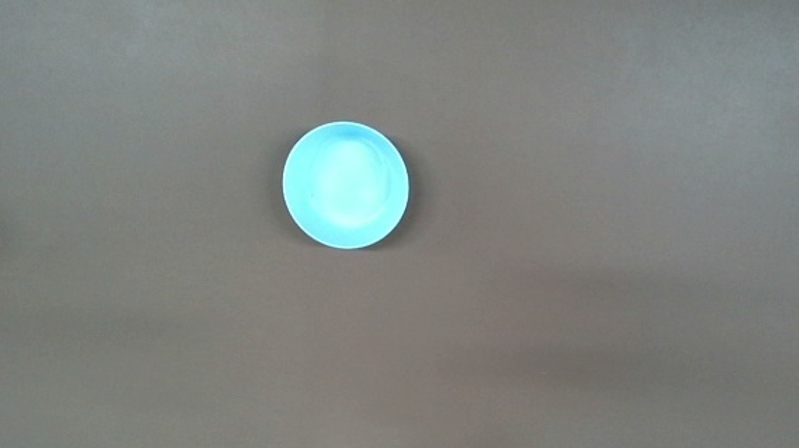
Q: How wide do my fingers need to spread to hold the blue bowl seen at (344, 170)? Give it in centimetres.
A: around 12.0 cm
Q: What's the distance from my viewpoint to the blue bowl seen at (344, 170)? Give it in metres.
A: around 0.553 m
